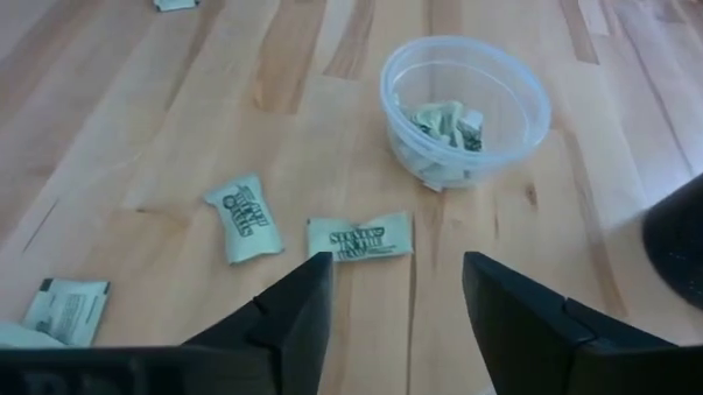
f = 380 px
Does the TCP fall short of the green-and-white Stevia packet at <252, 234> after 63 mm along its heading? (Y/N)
Y.

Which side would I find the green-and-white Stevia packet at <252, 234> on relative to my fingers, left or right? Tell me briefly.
I'd say left.

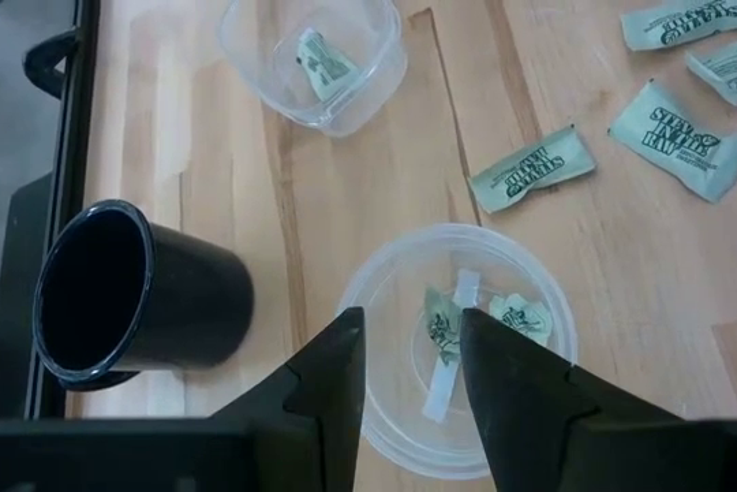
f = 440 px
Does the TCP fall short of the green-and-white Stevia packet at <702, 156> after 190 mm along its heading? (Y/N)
N.

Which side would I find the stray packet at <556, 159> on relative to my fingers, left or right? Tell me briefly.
I'd say right.

